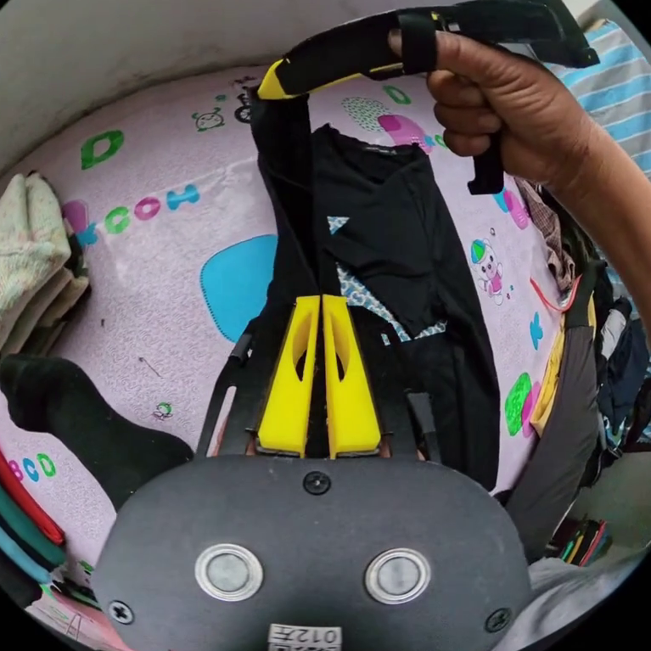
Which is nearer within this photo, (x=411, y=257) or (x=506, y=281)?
(x=411, y=257)

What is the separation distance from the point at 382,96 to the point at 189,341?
707 mm

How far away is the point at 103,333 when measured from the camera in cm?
23.0

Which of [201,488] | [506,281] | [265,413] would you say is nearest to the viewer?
[201,488]

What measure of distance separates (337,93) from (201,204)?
1.398 ft

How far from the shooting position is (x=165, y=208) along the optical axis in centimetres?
26.4

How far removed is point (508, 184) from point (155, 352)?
1.005 meters

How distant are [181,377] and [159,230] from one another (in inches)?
7.95

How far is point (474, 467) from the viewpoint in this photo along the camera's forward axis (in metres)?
0.391

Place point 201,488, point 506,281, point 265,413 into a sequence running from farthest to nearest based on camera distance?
point 506,281 → point 265,413 → point 201,488

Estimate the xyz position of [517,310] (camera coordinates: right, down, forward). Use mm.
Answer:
(472, -25, 478)

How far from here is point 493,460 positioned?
406mm

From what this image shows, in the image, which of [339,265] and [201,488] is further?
[339,265]

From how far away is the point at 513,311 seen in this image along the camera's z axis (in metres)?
0.471

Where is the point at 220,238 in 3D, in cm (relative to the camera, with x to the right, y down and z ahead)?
(-14.2, -11.7, 28.8)

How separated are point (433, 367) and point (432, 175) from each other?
376 mm

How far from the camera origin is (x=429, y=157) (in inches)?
17.23

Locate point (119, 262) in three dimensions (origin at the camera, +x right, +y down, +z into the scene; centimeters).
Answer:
(-28.1, -7.9, 24.1)

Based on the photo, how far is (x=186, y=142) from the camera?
27.5 cm

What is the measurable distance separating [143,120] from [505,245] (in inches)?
33.57

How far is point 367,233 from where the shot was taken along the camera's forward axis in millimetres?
347

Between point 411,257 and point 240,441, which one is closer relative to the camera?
point 240,441

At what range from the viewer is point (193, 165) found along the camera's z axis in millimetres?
278
